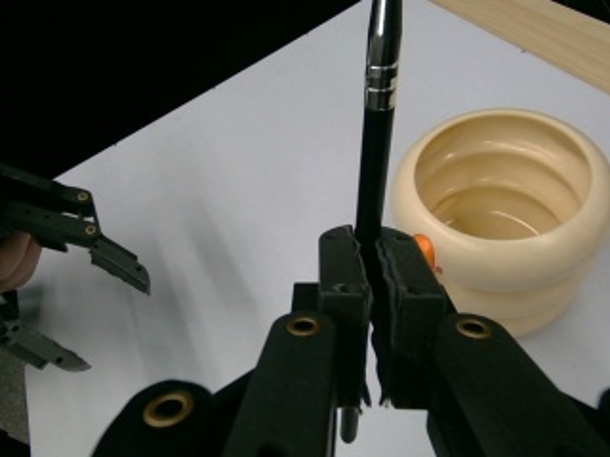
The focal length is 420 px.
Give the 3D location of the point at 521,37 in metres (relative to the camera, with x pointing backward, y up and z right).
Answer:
(-0.412, 0.196, 0.221)

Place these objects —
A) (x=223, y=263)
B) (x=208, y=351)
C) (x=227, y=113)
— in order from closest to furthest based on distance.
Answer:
1. (x=208, y=351)
2. (x=223, y=263)
3. (x=227, y=113)

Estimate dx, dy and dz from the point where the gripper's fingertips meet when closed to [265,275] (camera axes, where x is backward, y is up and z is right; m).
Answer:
(-0.209, -0.030, -0.043)

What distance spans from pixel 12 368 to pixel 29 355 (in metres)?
1.160

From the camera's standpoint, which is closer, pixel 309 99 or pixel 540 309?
pixel 540 309

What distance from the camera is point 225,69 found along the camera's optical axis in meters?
0.540

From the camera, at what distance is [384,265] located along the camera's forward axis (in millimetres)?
87

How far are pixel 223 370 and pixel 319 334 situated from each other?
244mm

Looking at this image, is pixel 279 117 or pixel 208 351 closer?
pixel 208 351

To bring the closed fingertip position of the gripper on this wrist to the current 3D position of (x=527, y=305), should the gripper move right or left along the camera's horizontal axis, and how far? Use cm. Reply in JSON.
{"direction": "right", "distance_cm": 9.6}

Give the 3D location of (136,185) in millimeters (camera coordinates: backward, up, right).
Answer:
(-423, 43, -170)

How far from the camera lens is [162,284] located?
1.135 ft

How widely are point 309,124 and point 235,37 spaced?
19.3cm

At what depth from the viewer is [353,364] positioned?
0.077m

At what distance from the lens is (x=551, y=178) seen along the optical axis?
0.227 m

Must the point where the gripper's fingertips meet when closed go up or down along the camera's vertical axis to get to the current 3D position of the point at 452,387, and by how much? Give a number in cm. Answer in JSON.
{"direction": "down", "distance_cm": 1.6}

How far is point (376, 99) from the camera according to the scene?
0.083 metres

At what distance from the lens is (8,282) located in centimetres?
27.7

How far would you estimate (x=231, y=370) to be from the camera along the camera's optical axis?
288mm

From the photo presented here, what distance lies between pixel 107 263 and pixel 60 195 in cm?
4.9

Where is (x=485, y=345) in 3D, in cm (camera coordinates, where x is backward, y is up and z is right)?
(-6.3, -1.8, 2.8)

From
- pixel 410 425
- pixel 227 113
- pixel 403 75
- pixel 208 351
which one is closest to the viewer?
pixel 410 425

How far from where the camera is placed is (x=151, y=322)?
0.330 m

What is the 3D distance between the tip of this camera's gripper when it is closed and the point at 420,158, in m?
0.123

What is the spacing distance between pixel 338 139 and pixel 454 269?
21.7 centimetres

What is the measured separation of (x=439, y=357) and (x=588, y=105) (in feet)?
1.125

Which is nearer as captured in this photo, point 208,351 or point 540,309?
point 540,309
